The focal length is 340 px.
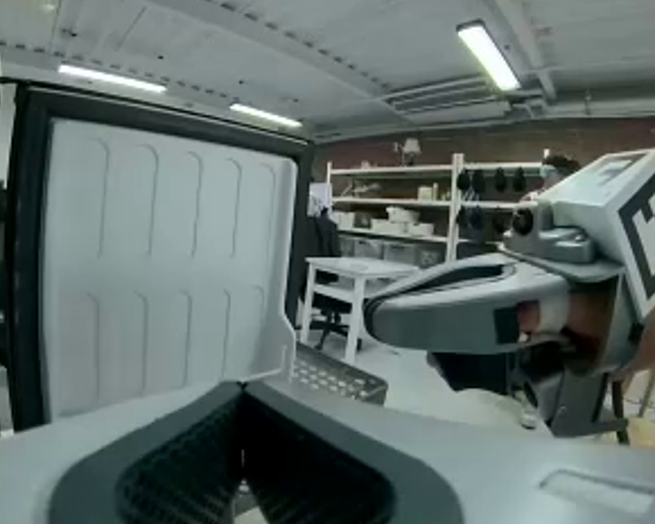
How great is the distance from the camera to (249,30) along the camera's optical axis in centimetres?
282.9

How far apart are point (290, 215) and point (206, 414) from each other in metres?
0.439

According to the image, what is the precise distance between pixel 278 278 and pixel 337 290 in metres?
2.345

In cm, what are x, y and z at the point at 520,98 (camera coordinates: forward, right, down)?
(370.7, 237.8, -184.3)

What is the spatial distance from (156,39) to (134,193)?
3.825 m

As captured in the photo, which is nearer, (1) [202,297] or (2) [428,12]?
(1) [202,297]

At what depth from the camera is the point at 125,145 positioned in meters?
0.326

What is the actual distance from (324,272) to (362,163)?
2.666 m

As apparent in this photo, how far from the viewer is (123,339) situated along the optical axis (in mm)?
366

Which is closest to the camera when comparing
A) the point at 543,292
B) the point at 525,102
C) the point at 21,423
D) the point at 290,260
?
the point at 543,292

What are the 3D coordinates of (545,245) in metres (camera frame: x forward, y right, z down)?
(0.200, 0.132, -0.007)

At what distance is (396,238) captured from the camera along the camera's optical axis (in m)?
4.921

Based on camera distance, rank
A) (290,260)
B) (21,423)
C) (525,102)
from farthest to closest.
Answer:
(525,102) → (290,260) → (21,423)

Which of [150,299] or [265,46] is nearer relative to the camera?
[150,299]

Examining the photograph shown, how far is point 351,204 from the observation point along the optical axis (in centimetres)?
529.3

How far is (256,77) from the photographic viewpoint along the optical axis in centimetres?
403.7

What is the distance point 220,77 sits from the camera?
401.3cm

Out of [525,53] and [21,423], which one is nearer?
[21,423]

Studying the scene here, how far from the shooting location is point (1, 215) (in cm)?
24.5

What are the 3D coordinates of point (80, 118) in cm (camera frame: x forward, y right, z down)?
(28.0, -25.9, -15.2)

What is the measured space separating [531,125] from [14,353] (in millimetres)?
4969

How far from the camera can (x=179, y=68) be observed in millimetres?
3680

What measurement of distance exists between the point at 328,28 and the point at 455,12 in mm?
1219
